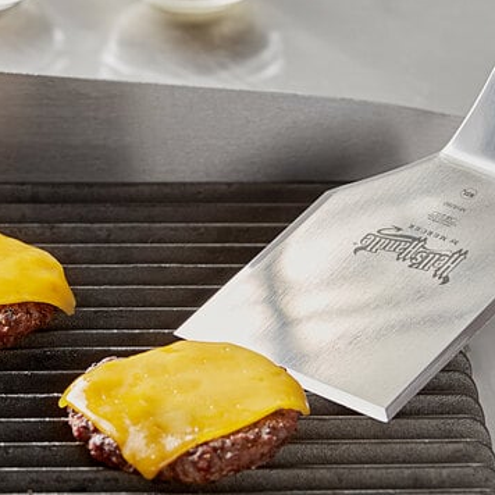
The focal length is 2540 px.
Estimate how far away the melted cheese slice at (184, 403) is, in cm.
109.0
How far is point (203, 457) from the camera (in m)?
1.076
